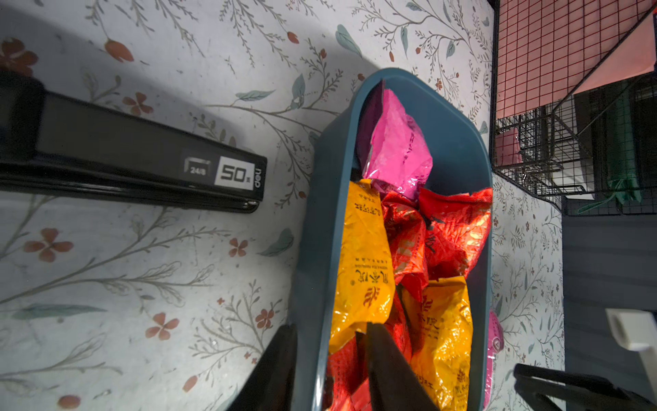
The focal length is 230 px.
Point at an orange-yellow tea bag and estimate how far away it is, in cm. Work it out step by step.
Position in the image: (439, 317)
Edge pixels: (413, 349), (471, 342)
Size in pixels = √((471 - 413)² + (349 - 342)²) = 58 px
Real size ≈ 4.5 cm
Depth = focal length · real size / size in pixels = 230 · 4.5 / 58 = 17.8 cm
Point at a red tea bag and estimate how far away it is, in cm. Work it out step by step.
Position in the image: (457, 214)
Edge pixels: (455, 195), (457, 275)
Size in pixels = √((457 - 455)² + (275 - 195)²) = 80 px
Real size ≈ 6.1 cm
Depth = focal length · real size / size in pixels = 230 · 6.1 / 80 = 17.5 cm
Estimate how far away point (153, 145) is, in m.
0.09
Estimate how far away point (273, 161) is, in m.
0.17
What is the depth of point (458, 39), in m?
0.31
